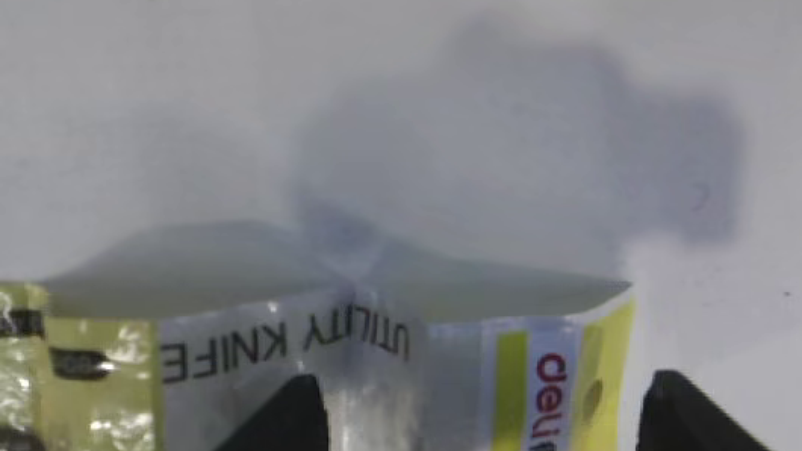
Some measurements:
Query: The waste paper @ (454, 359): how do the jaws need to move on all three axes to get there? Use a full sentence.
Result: For the jaws to reach the waste paper @ (454, 359), they need to travel 0.4 centimetres left, 1.0 centimetres up and 0.5 centimetres back.
